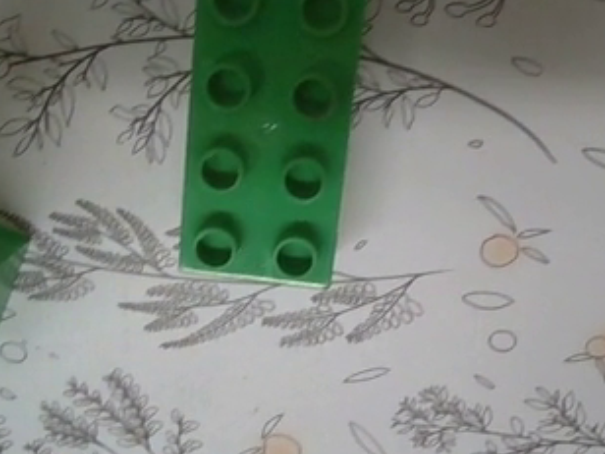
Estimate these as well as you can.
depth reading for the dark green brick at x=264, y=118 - 14.8 cm
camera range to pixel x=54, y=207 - 17.7 cm
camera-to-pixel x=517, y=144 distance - 16.6 cm
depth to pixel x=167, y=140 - 17.0 cm
